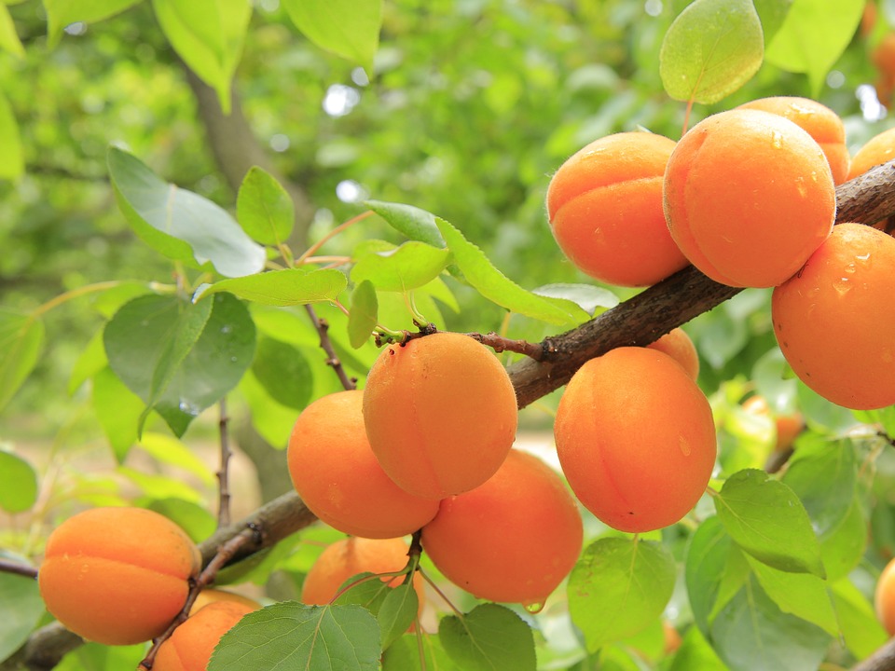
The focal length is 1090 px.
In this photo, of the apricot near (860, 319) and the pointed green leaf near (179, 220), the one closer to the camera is the apricot.
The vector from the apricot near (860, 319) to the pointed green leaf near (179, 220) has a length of 8.2in.
